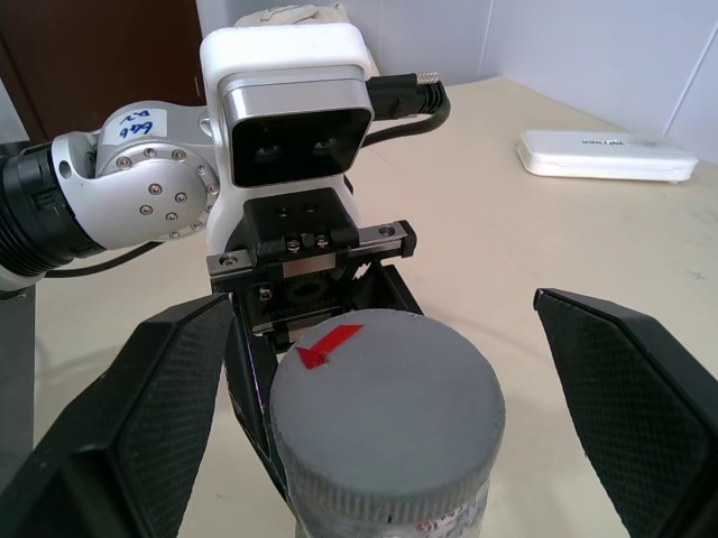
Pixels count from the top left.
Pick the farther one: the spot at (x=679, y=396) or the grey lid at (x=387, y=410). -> the grey lid at (x=387, y=410)
